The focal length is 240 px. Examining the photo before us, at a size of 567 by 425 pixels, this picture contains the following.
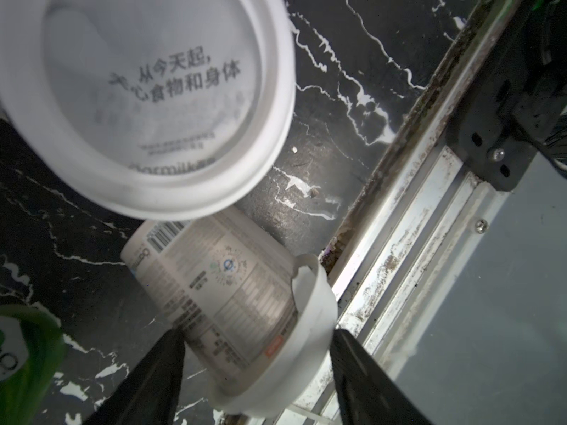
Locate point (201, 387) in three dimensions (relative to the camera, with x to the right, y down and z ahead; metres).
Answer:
(-0.053, 0.104, 0.147)

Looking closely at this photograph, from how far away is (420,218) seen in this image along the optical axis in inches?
7.18

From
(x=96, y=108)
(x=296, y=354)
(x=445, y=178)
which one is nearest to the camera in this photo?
(x=96, y=108)

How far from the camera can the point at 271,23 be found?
0.194 ft

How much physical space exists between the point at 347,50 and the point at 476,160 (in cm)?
11.5

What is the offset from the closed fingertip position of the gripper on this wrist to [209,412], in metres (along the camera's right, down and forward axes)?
(-0.038, 0.073, 0.057)

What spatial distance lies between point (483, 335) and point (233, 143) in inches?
10.29

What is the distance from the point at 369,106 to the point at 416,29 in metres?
0.055

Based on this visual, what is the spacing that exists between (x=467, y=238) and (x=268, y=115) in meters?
0.198

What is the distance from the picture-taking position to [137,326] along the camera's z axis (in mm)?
129

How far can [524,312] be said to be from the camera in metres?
0.229

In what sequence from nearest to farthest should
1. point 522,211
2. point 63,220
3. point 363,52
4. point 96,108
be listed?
point 96,108
point 63,220
point 363,52
point 522,211

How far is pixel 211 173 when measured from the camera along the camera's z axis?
0.062 m

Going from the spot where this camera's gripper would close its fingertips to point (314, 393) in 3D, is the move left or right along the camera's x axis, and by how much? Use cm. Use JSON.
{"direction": "right", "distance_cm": 3.1}

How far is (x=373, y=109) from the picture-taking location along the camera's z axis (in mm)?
157

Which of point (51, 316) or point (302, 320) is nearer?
point (302, 320)

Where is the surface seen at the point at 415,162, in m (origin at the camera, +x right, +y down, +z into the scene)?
(0.089, -0.033, 0.174)

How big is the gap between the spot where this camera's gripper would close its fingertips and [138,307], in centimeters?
7.9

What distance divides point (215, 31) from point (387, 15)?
140 mm

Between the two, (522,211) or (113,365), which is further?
(522,211)

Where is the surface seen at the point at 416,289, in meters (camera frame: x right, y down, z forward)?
(0.097, 0.053, 0.190)

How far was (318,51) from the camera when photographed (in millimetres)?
139

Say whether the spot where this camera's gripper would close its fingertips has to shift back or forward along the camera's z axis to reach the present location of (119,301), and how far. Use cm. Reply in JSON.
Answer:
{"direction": "forward", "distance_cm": 2.8}

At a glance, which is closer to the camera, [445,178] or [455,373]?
[445,178]

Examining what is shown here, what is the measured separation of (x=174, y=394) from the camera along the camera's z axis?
0.080 metres

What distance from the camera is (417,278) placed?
0.624ft

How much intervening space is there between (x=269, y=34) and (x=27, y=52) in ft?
0.176
